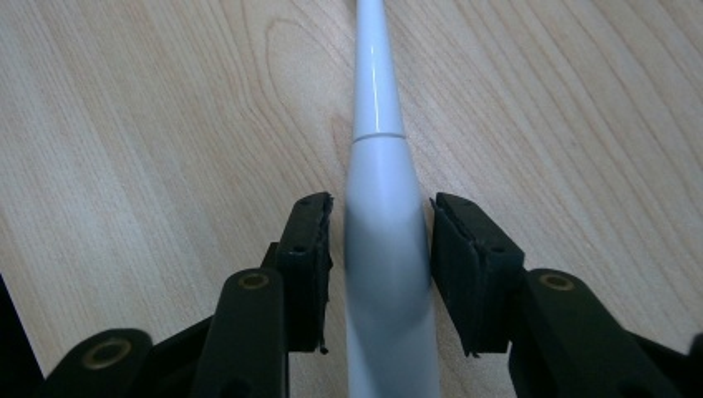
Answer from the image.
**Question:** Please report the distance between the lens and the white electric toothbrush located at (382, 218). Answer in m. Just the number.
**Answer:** 0.086

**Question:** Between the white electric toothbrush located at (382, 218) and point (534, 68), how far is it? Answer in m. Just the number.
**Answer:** 0.078

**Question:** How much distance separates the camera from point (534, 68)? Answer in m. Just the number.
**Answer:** 0.118

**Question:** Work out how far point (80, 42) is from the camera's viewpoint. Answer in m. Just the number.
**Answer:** 0.133

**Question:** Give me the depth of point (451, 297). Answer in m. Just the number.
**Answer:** 0.084

